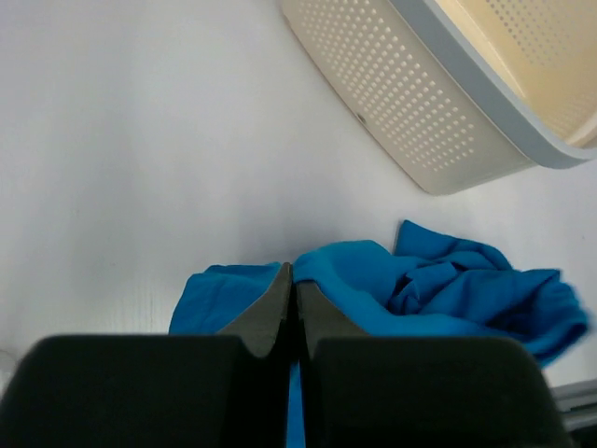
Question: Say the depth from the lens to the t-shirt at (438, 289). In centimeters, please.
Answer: 38.7 cm.

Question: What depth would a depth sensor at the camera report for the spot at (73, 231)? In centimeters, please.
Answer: 36.7 cm.

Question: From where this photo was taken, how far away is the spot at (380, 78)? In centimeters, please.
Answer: 37.4 cm.

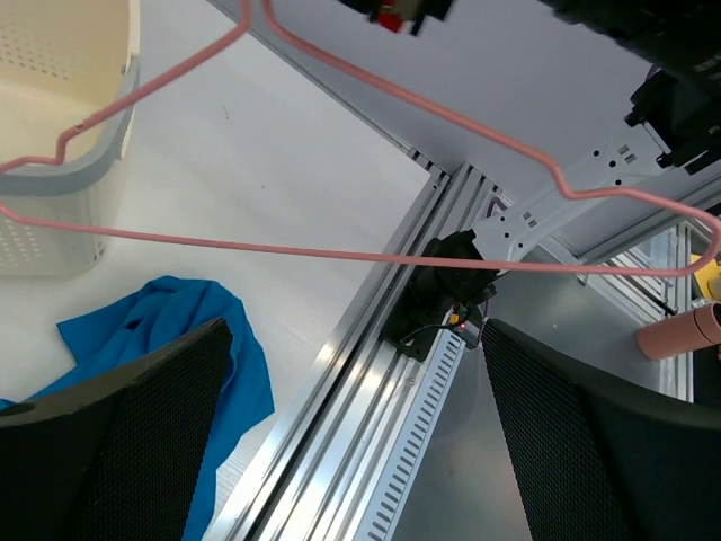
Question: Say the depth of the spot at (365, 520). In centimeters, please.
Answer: 46.6 cm.

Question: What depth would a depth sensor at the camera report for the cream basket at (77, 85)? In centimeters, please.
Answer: 50.9 cm.

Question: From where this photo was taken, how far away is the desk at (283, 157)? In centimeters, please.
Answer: 63.7 cm.

